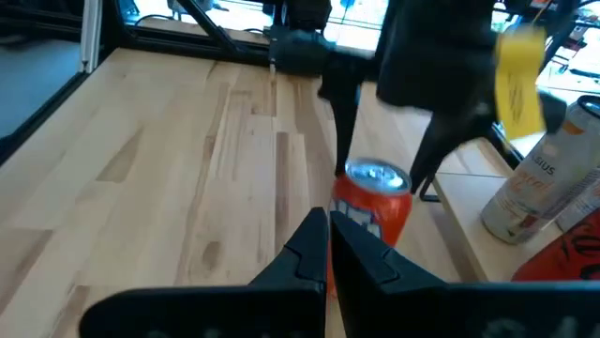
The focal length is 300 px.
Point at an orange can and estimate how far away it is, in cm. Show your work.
Location: (371, 196)
Edge pixels: (342, 175), (408, 215)
Size in pixels = √((408 - 342)² + (215 - 175)²) = 77 px
Actual size ≈ 6.4 cm
Distance = focal length · actual size / size in pixels = 300 · 6.4 / 77 = 24.9 cm
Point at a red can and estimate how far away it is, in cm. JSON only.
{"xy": [567, 261], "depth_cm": 23.5}
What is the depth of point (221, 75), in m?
0.58
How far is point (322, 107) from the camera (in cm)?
56.4
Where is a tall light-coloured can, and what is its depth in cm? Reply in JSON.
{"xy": [557, 172], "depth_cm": 26.9}
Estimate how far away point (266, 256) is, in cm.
32.4
